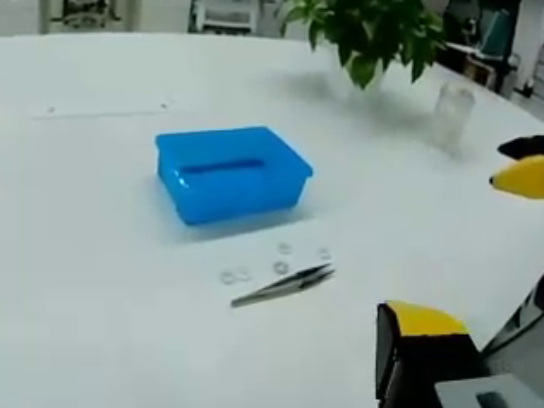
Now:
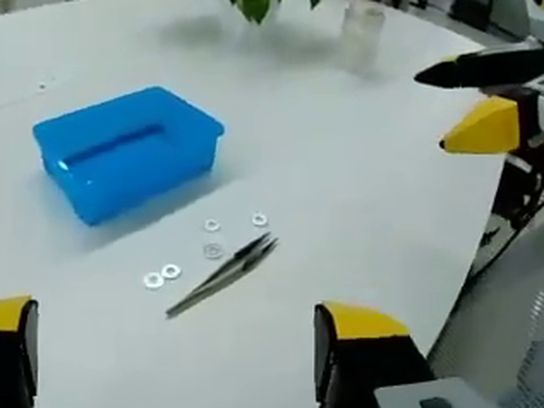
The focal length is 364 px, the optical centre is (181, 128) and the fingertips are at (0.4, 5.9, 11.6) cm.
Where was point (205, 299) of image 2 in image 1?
[264, 301]
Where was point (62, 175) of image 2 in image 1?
[173, 182]
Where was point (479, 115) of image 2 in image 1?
[523, 164]
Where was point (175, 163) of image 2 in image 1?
[267, 193]
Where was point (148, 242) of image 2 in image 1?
[230, 249]
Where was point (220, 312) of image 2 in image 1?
[279, 318]
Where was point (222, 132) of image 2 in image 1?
[311, 175]
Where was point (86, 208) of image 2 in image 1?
[187, 212]
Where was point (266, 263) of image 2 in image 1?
[321, 286]
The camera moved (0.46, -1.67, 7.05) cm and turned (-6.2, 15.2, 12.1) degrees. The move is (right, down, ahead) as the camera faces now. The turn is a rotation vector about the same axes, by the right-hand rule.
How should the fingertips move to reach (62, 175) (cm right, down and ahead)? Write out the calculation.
Same point in image 1: (173, 182)
Lens distortion: too large to triangulate
Estimated depth ≈ 30.4 cm
Right of the camera ≈ -10.3 cm
Down from the camera ≈ 4.1 cm
From the fingertips = (right, down, depth) - fingertips = (-10.3, 4.1, 30.4) - (0.4, 5.9, 11.6) = (-10.7, -1.8, 18.8) cm
Between the fingers? no
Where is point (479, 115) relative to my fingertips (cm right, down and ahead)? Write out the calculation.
Same point in image 1: (523, 164)
Lens distortion: too large to triangulate
Estimated depth ≈ 14.1 cm
Right of the camera ≈ 15.4 cm
Down from the camera ≈ -0.7 cm
From the fingertips = (right, down, depth) - fingertips = (15.4, -0.7, 14.1) - (0.4, 5.9, 11.6) = (15.0, -6.6, 2.5) cm
Between the fingers? no
